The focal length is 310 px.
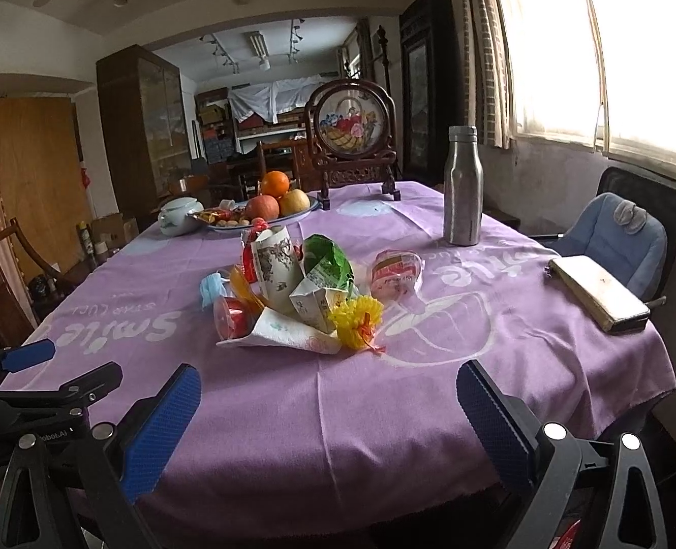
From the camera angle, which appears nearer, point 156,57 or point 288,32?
point 156,57

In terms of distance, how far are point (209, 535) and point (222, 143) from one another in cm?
502.2

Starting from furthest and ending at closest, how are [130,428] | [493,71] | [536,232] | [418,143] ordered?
1. [418,143]
2. [536,232]
3. [493,71]
4. [130,428]

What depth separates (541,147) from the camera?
1.148 metres

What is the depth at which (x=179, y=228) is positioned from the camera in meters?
0.763

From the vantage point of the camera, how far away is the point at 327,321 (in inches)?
12.24

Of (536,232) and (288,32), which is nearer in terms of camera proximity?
(536,232)

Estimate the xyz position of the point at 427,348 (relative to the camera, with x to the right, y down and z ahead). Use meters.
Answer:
(0.089, 0.073, 0.297)

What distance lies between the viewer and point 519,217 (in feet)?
4.707

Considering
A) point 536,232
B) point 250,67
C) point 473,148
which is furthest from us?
point 250,67

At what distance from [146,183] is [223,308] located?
2550 millimetres

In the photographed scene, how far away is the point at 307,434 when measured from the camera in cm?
21.2

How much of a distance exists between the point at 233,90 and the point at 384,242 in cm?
468.1

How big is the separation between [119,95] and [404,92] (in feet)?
7.806

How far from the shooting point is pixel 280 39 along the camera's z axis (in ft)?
10.789

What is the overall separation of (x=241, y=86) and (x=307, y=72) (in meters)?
1.043

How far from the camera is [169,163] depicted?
8.921 feet

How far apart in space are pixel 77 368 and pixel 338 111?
83.2cm

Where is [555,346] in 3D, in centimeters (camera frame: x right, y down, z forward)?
(22.0, 7.2, 25.7)

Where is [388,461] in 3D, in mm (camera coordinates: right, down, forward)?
(36, 134, 194)

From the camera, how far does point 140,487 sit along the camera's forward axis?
0.060 metres

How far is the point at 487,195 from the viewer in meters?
1.672
